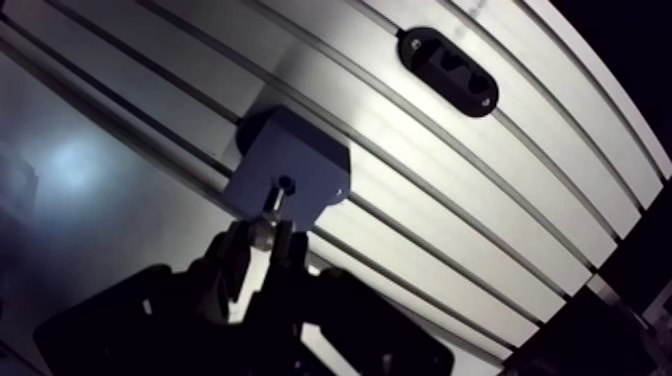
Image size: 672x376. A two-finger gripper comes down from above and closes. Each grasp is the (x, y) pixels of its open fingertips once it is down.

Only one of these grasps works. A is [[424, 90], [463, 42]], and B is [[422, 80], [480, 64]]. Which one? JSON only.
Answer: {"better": "A", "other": "slips"}

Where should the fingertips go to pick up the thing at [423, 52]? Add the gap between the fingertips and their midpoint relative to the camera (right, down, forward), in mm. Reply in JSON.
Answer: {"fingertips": [[431, 95], [471, 49]], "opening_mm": 56, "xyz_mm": [104, -110, 310]}

